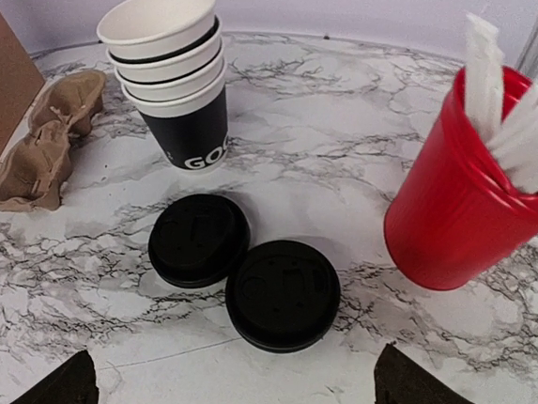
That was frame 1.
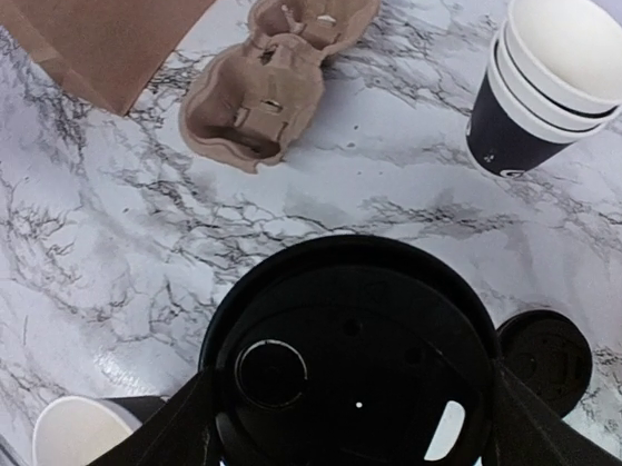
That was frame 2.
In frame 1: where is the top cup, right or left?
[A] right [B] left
B
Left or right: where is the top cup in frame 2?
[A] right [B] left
A
